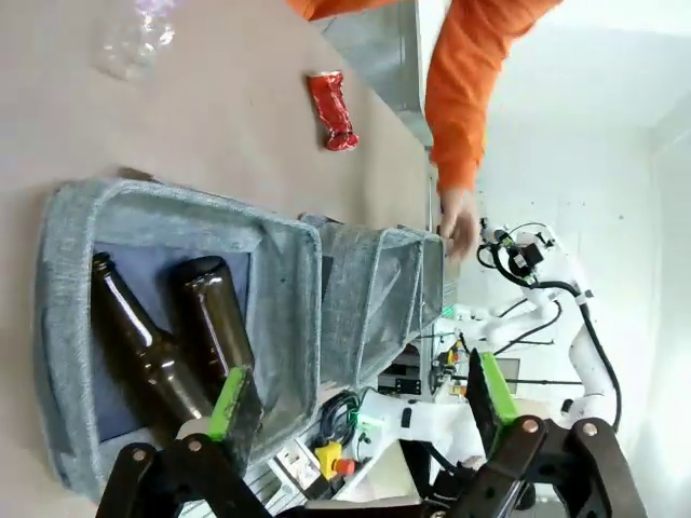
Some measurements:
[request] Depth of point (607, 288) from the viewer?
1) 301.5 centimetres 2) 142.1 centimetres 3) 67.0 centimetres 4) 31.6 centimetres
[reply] 1
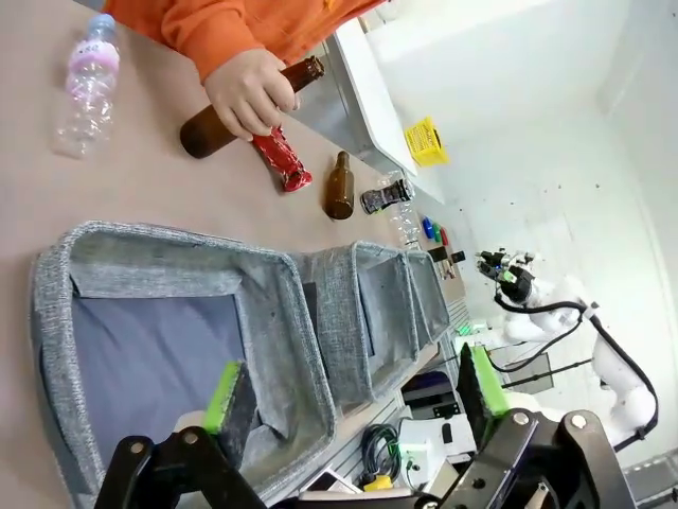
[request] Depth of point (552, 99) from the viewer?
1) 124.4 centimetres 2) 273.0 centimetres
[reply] 2
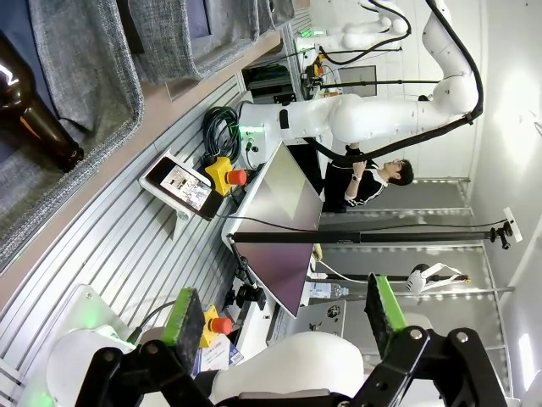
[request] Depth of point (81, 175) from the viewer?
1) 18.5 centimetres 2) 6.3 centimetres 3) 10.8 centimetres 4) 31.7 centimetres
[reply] 1
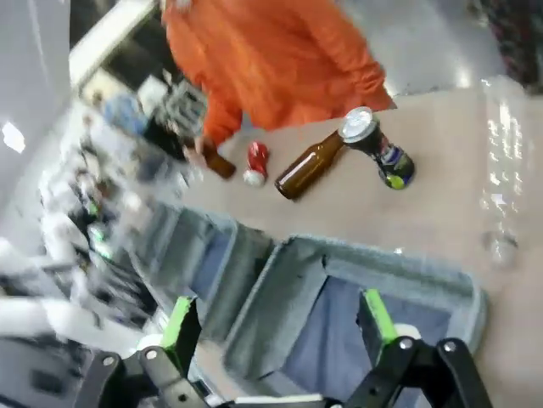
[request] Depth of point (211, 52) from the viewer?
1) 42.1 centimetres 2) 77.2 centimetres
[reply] 2
